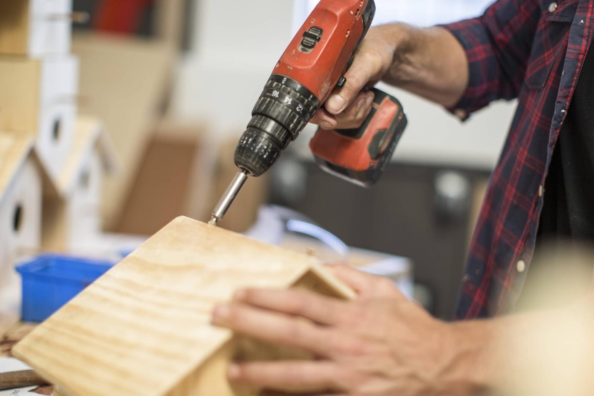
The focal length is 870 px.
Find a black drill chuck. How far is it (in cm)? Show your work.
Position in the image: (274, 124)
Opposite edges: (244, 170), (300, 84)
Size in pixels = √((300 - 244)² + (170 - 84)²) = 103 px
Actual size ≈ 9.8 cm
Distance = focal length · actual size / size in pixels = 870 · 9.8 / 103 = 82.8 cm
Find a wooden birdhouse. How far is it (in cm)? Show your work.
Position in the image: (79, 190)
Opposite edges: (61, 251), (98, 120)
Size in pixels = √((98 - 61)² + (251 - 120)²) = 136 px
Actual size ≈ 20.2 cm
Distance = focal length · actual size / size in pixels = 870 · 20.2 / 136 = 129.2 cm
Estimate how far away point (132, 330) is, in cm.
70.0
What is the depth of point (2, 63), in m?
1.087
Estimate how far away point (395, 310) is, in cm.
70.0
